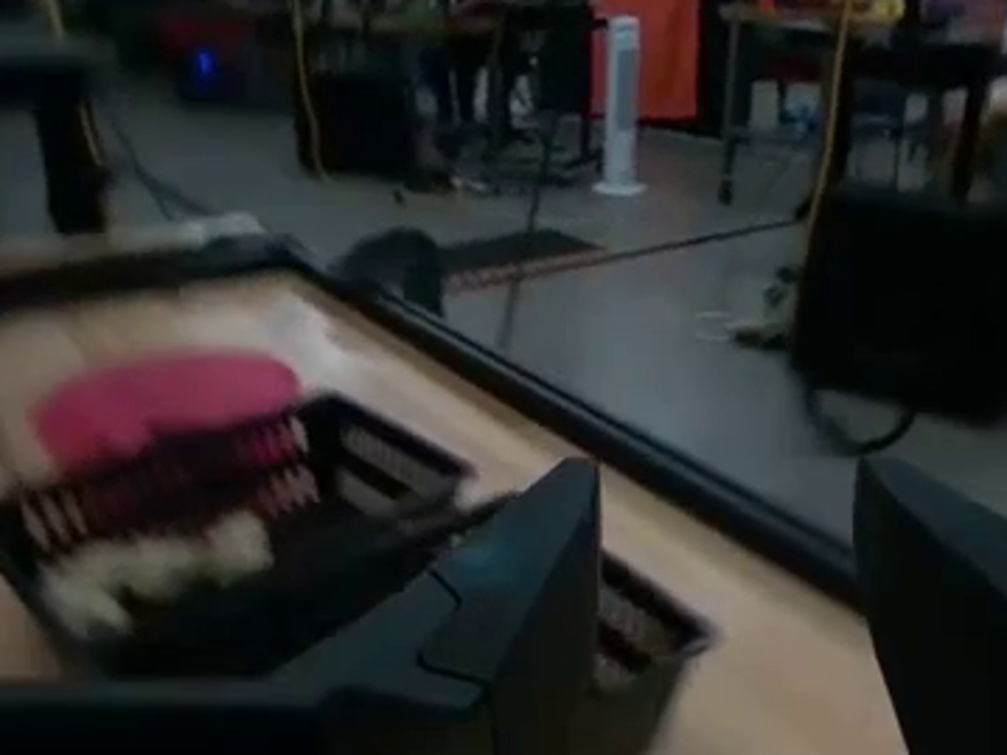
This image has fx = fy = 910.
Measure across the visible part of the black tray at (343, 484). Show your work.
Real span ≈ 15.6 cm
Edge pixels: (34, 617), (467, 469)
Span in the image = √((467 - 34)² + (617 - 469)²) = 458 px
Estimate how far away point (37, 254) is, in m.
0.725
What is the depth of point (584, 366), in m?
2.686
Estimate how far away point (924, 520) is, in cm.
8.6
